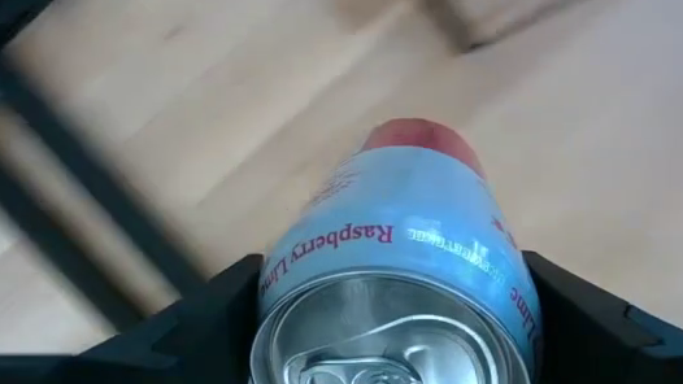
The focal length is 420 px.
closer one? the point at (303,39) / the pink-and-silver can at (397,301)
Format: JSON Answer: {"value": "pink-and-silver can at (397,301)"}
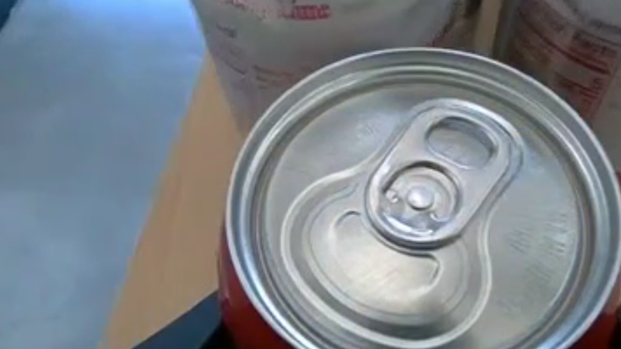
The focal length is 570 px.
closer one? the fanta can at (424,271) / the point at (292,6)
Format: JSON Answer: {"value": "fanta can at (424,271)"}
